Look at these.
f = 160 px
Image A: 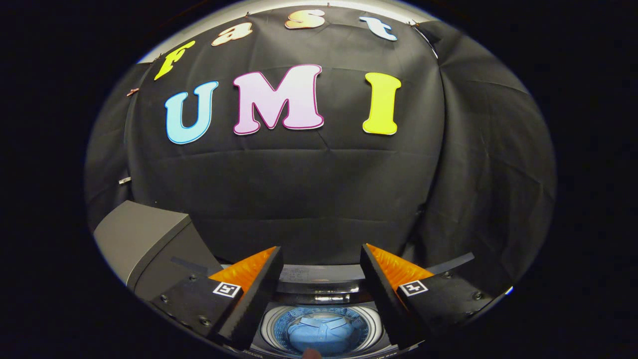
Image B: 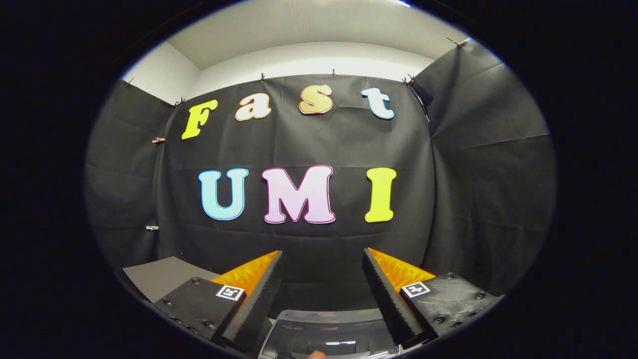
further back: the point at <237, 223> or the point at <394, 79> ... The point at <394, 79>
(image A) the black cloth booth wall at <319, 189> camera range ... 601 mm
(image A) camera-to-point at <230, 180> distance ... 552 mm
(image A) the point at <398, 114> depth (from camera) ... 504 mm
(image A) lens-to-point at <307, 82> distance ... 435 mm
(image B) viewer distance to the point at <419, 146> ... 708 mm
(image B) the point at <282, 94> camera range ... 714 mm
